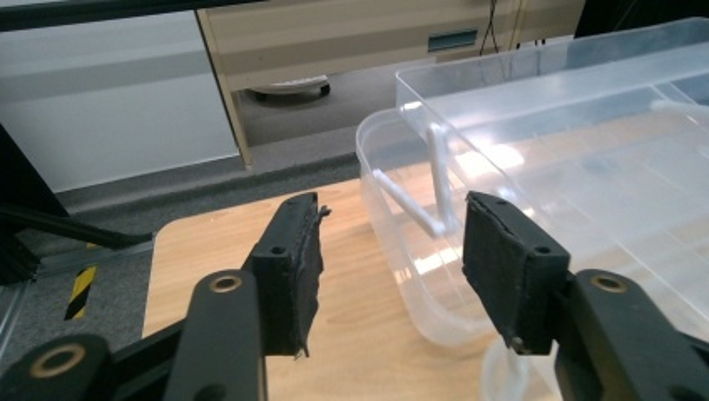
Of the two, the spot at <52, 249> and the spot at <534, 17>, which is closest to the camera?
The spot at <52, 249> is closer.
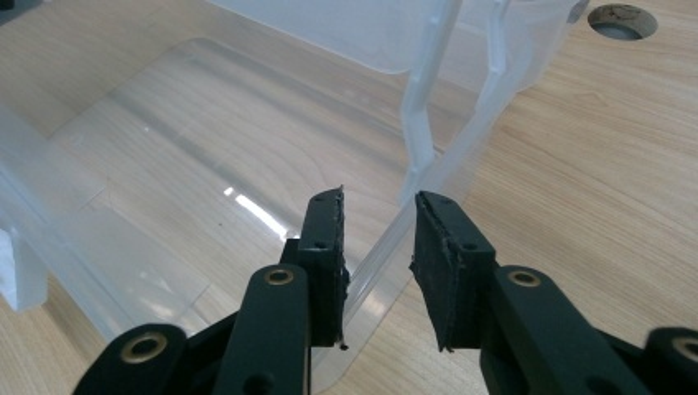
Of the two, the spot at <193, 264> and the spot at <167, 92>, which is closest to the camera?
The spot at <193, 264> is closer.
